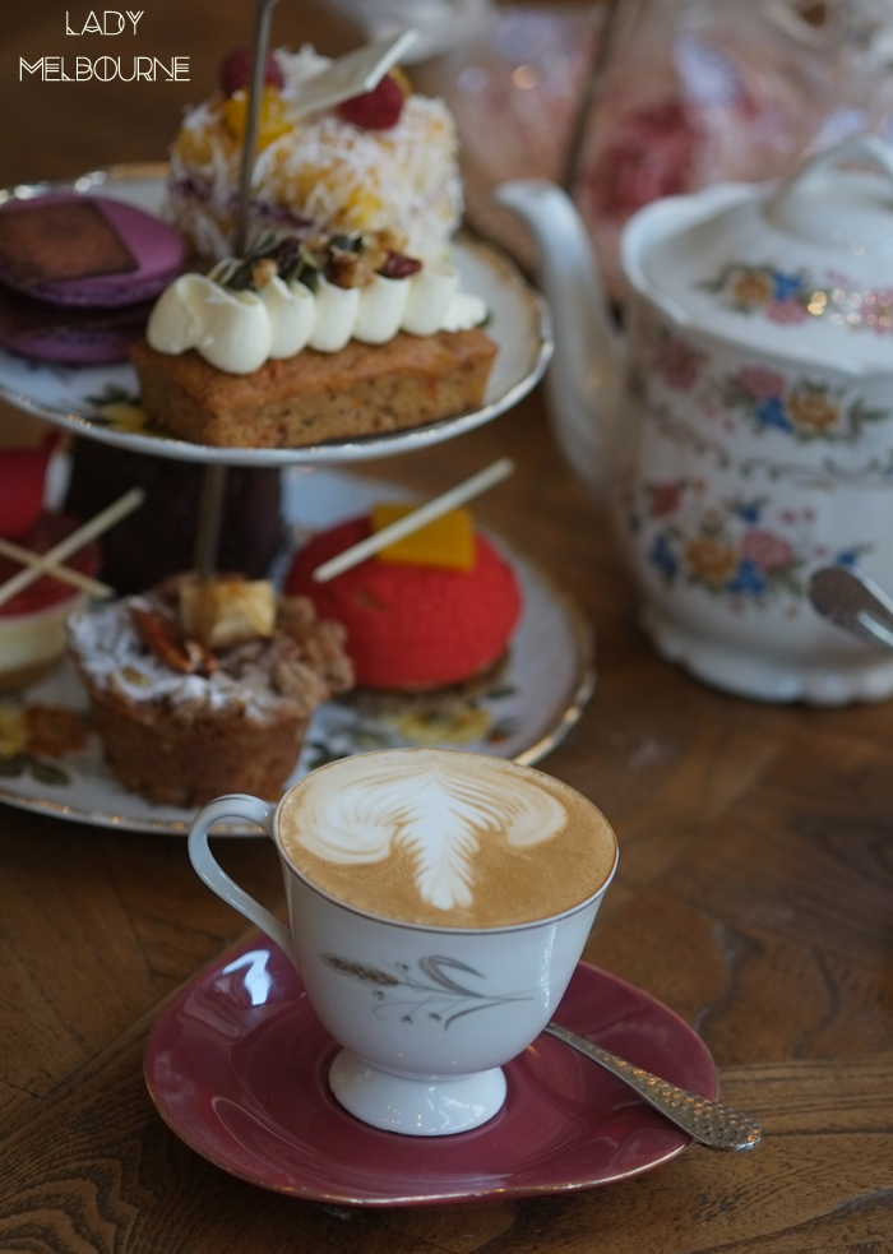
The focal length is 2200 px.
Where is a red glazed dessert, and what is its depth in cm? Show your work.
Location: (411, 612)
Edges: (286, 579), (508, 635)
Size in the image = √((508 − 286)² + (635 − 579)²) = 229 px
True size ≈ 7.1 cm
Depth = focal length × true size ÷ size in the image = 2200 × 7.1 ÷ 229 = 68.2 cm
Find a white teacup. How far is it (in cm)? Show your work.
Location: (403, 967)
Edges: (376, 753), (468, 1128)
Size in the image = √((468 − 376)² + (1128 − 753)²) = 386 px
True size ≈ 8.8 cm
Depth = focal length × true size ÷ size in the image = 2200 × 8.8 ÷ 386 = 50.2 cm
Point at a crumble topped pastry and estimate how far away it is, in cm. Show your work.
Location: (206, 686)
Edges: (88, 694), (351, 671)
Size in the image = √((351 − 88)² + (694 − 671)²) = 264 px
True size ≈ 7.5 cm
Depth = focal length × true size ÷ size in the image = 2200 × 7.5 ÷ 264 = 62.5 cm
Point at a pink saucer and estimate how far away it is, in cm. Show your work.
Location: (329, 1155)
Edges: (146, 1074), (716, 1093)
Size in the image = √((716 − 146)² + (1093 − 1074)²) = 570 px
True size ≈ 13.5 cm
Depth = focal length × true size ÷ size in the image = 2200 × 13.5 ÷ 570 = 52.1 cm
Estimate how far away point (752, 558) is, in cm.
69.9
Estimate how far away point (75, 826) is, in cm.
62.9
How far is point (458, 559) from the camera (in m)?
0.690
